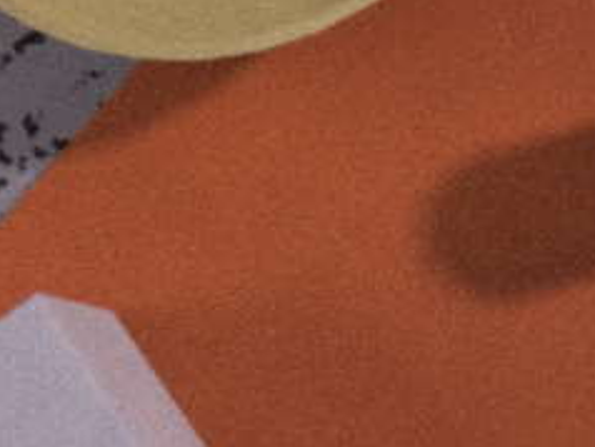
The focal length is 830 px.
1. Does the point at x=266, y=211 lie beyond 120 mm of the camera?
yes
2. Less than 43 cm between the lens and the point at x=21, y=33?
yes
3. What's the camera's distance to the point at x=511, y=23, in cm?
approx. 20.0 cm
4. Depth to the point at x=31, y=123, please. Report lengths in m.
approx. 0.203 m
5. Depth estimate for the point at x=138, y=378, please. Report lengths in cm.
approx. 17.0 cm
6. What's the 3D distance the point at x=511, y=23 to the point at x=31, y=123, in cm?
approx. 11.7 cm
